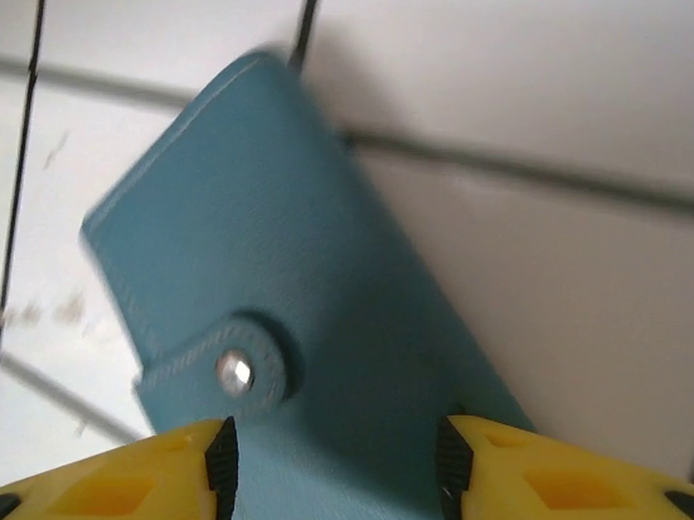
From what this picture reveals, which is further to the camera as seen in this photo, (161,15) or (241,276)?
(161,15)

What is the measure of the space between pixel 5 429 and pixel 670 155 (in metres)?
0.214

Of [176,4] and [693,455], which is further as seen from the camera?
[176,4]

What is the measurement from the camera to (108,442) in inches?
5.95

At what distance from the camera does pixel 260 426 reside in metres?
0.108

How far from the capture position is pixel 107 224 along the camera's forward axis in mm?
122

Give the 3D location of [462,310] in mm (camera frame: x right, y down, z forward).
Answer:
(24, 10, 104)

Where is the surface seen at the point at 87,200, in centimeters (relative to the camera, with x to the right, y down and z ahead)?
(-8.0, -1.8, 14.9)

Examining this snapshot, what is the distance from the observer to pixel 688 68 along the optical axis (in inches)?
3.40

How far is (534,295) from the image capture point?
9.8 centimetres

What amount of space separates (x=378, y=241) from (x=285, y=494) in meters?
0.059

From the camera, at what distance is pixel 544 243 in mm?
97

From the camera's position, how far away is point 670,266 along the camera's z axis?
8.9cm

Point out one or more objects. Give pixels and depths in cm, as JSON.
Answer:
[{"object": "wallet", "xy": [302, 280], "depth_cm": 10.0}]

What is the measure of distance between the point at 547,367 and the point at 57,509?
8.5 centimetres

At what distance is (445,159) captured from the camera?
0.341 ft

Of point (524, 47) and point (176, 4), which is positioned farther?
point (176, 4)

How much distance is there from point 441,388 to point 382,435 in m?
0.016
